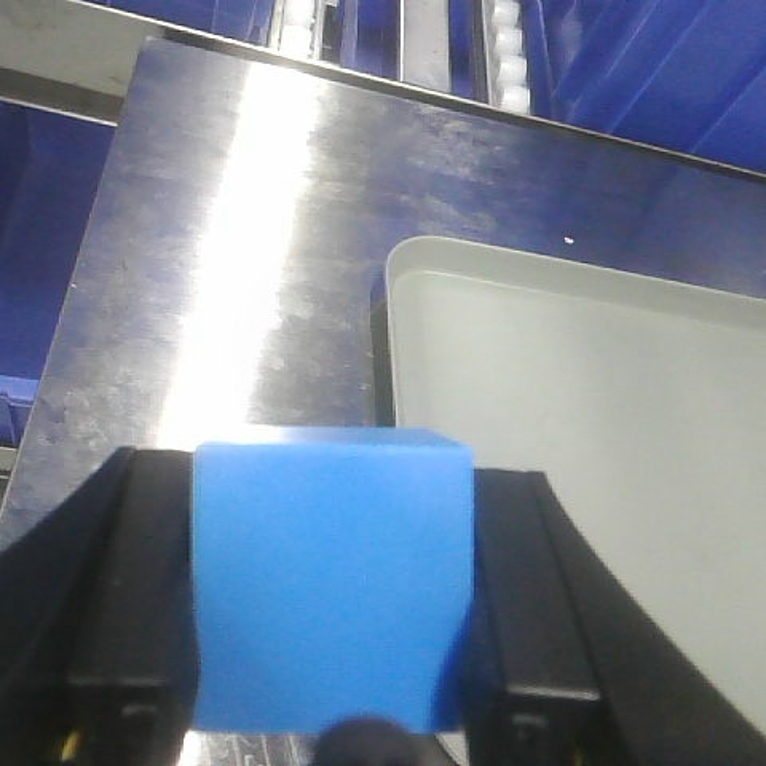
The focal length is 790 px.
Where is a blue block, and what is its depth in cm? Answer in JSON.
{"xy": [334, 533], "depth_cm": 9.5}
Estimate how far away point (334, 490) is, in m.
0.095
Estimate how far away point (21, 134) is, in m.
1.058
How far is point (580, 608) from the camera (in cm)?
8.6
